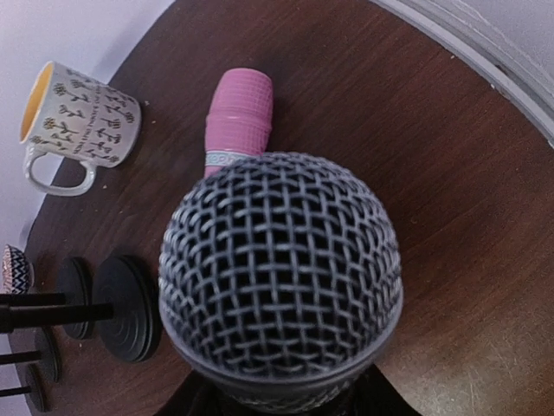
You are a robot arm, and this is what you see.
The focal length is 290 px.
> To move the view from the pink microphone near x=241, y=108 over to the yellow-lined mug near x=78, y=119, should the camera pan right or left?
Left.
> Suppose a bug flipped the camera feed horizontally. Would the pink microphone near x=241, y=108 then show up to the right or left of the yellow-lined mug near x=78, y=119?
Left.
